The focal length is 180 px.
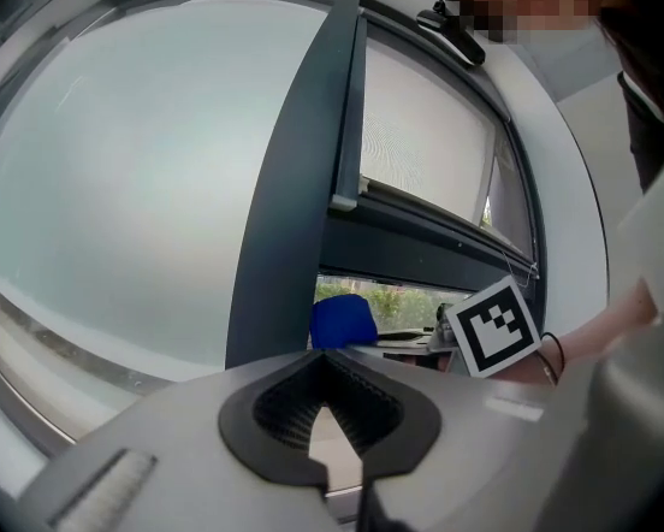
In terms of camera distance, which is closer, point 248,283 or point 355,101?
point 248,283

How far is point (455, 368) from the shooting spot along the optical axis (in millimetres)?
131

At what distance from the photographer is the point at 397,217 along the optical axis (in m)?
0.244

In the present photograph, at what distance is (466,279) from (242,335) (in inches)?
15.34

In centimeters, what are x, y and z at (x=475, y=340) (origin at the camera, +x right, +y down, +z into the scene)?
(11.7, 6.0, 12.1)

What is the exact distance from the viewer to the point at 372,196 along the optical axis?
0.776ft

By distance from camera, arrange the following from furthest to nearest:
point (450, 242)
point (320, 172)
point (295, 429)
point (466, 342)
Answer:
point (450, 242), point (320, 172), point (466, 342), point (295, 429)

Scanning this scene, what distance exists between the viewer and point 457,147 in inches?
24.44

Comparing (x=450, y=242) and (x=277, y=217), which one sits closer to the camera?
(x=277, y=217)

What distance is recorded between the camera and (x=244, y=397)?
0.055 meters

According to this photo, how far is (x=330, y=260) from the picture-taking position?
0.229 meters

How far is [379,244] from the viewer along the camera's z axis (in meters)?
0.254

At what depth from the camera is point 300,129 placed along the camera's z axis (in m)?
0.178

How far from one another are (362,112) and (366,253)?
238mm

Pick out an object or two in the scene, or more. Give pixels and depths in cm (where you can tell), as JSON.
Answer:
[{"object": "blue cloth", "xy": [343, 319], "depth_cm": 21.7}, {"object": "frosted pane", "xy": [124, 187]}, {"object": "post", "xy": [298, 187], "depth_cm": 17.5}]

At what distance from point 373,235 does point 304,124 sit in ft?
0.552

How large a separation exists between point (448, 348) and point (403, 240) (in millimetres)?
173

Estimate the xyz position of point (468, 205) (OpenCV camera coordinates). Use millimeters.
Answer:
(631, -278, 708)
